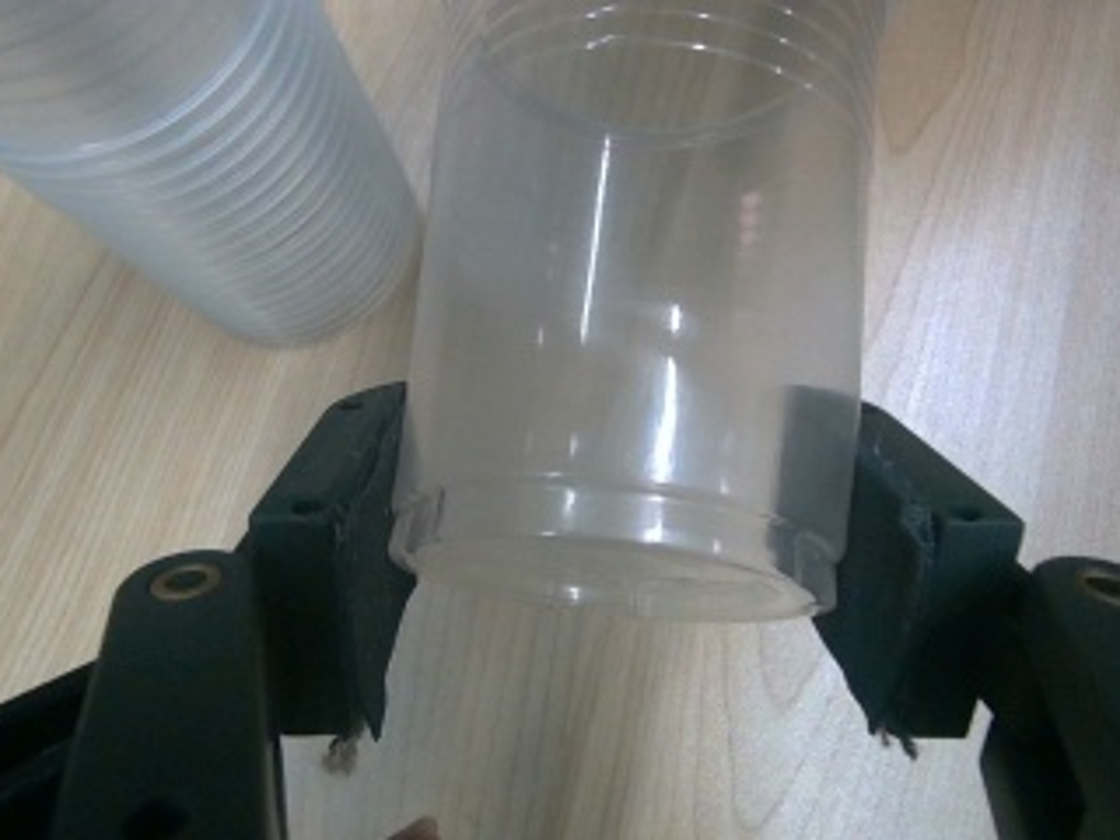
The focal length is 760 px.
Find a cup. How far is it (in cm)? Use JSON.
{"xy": [635, 407], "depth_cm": 7.4}
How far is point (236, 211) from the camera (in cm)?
15.0
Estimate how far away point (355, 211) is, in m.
0.18
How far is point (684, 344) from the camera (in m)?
0.07
